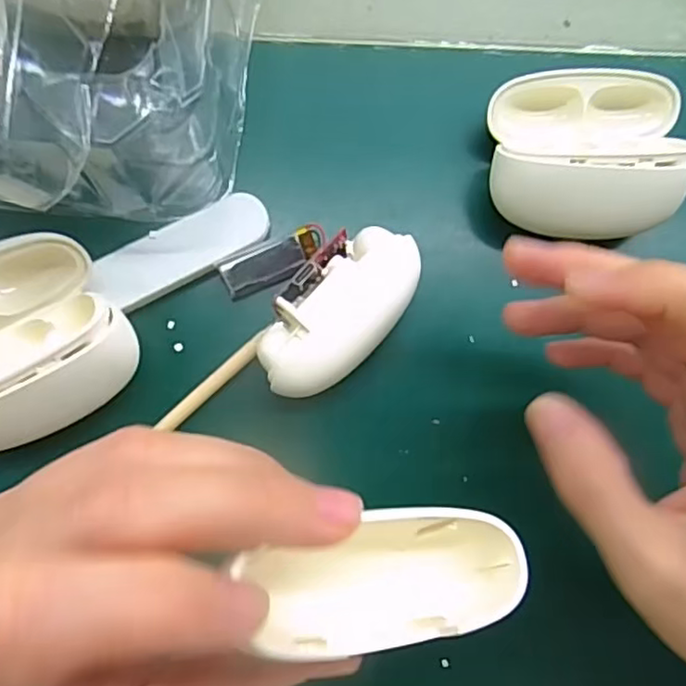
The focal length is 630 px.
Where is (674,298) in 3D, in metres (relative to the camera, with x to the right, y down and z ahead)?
(0.074, -0.010, 0.139)

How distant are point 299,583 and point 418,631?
0.098ft

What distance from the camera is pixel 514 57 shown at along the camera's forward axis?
0.24 m

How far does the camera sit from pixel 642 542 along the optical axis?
0.493 ft

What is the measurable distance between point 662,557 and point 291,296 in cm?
13.3

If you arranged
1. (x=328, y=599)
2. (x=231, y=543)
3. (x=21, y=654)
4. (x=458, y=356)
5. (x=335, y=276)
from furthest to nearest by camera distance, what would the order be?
(x=458, y=356), (x=335, y=276), (x=328, y=599), (x=231, y=543), (x=21, y=654)

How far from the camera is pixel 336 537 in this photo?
4.59 inches

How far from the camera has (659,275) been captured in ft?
0.46

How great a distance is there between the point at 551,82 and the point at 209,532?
0.19 meters

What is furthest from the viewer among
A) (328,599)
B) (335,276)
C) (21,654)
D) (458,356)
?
(458,356)

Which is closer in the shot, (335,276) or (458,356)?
(335,276)

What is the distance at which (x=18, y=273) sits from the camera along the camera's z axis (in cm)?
20.1

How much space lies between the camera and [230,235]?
22.2 cm

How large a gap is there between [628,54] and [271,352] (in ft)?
0.59

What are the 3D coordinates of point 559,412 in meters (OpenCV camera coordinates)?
(0.058, 0.019, 0.164)

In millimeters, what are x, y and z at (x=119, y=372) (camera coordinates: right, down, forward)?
(-72, 10, 208)

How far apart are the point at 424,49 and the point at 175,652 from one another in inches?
8.71

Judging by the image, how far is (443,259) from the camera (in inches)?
9.15

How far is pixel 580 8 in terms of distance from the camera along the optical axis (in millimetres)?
245

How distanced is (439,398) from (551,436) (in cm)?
6.7

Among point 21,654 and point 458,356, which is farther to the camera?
point 458,356

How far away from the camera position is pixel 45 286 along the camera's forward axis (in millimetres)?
205

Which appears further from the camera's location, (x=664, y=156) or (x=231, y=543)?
(x=664, y=156)
